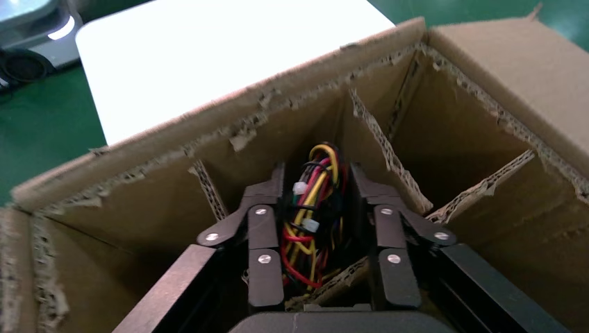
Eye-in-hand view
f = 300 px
depth at the power supply at 311,209 (millimeters)	146
nearer of the spot at pixel 58,21 and the spot at pixel 357,61	spot at pixel 357,61
the spot at pixel 306,64 camera depth (millimeters)	176
